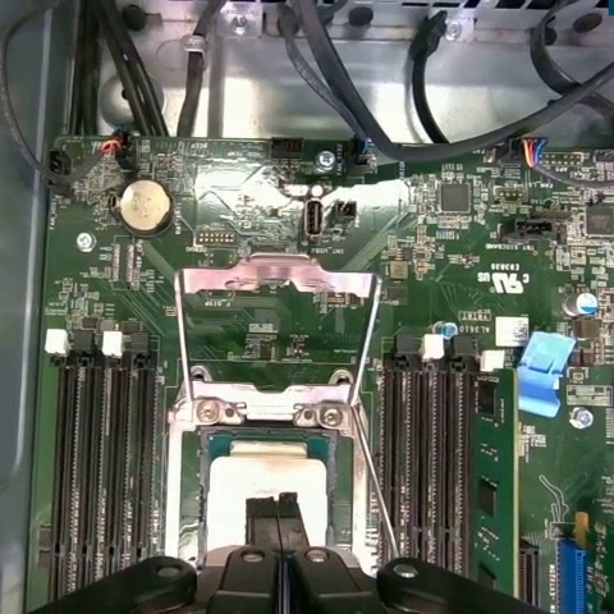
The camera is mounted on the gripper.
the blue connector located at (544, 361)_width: 0.6 inches
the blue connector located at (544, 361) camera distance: 7.5 inches
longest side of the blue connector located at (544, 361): 1.2 inches
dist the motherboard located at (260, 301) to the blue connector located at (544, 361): 4.3 inches
